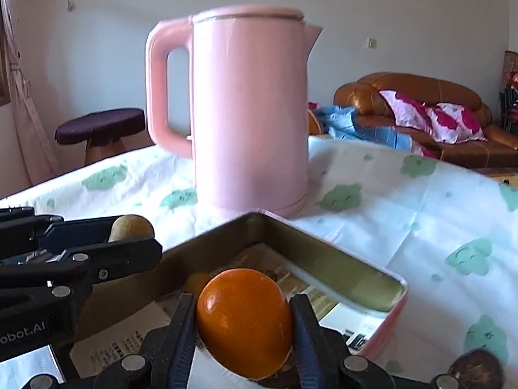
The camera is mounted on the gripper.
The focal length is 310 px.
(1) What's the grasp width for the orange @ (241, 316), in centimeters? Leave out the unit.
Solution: 3.3
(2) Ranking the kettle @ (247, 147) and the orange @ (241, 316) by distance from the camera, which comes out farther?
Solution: kettle
